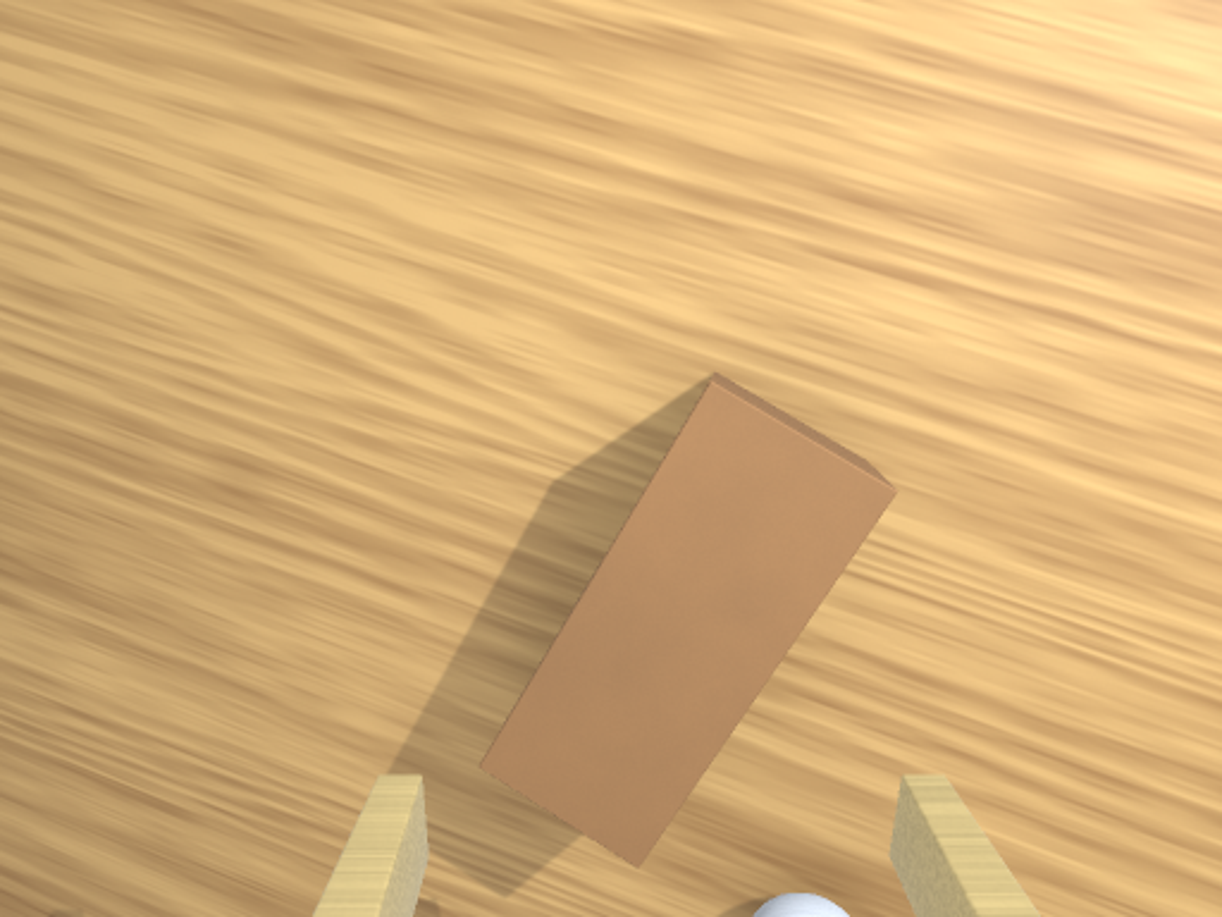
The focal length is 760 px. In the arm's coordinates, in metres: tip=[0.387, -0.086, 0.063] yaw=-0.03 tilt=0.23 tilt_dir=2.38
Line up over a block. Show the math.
Block: pixel (686, 617)
Where the gripper would land: (688, 643)
Offset right in the image ~ 0.000 m
Offset up in the image ~ 0.007 m
Image right, in the arm's axes = (cos(yaw), sin(yaw)) = (cos(-0.03), sin(-0.03)) = (1.000, -0.030)
Image up, in the arm's axes = (-sin(yaw), cos(yaw)) = (0.030, 1.000)
Move = offset right * image right + offset up * image up = 0.000 * (1.000, -0.030) + 0.007 * (0.030, 1.000) = (0.000, 0.007) m
Goal = tip + move = (0.387, -0.086) + (0.000, 0.007) = (0.387, -0.079) m
Length of the move = sqrt(0.000**2 + 0.007**2) = 0.007 m
Already lined up (within 0.02 m)? 0.007 < 0.02, so yes
